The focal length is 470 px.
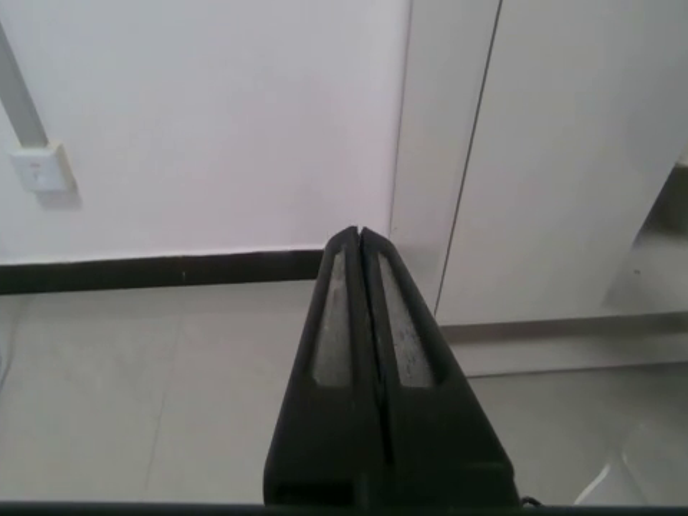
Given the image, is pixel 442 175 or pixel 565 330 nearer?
pixel 442 175

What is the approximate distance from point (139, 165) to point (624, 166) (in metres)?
0.628

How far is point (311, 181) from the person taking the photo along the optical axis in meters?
0.731

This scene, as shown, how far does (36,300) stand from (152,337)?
0.235m

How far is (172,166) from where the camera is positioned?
2.247 ft

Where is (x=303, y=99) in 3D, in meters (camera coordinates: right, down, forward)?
(-0.059, -0.224, 0.652)

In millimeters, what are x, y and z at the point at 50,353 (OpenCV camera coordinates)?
(-465, 151, 699)

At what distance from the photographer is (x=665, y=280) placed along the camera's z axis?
0.701 meters

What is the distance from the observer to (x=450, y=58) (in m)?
0.416

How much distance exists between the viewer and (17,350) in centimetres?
70.0

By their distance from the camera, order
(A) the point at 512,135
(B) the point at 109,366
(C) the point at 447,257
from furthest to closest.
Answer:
(B) the point at 109,366 > (C) the point at 447,257 > (A) the point at 512,135

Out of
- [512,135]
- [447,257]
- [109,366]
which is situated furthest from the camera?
[109,366]

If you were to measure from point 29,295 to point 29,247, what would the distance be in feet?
0.329

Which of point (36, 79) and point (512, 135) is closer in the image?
point (512, 135)

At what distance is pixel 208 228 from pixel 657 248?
72.0cm

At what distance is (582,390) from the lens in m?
0.712

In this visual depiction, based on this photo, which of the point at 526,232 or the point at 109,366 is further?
the point at 109,366

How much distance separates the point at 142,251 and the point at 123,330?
135 mm

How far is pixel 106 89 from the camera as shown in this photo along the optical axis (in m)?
0.607

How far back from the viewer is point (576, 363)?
2.420 feet

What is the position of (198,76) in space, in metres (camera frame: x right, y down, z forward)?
(-0.198, -0.245, 0.616)

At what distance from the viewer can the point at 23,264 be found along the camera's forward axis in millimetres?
738

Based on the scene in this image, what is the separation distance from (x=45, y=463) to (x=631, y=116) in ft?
2.624
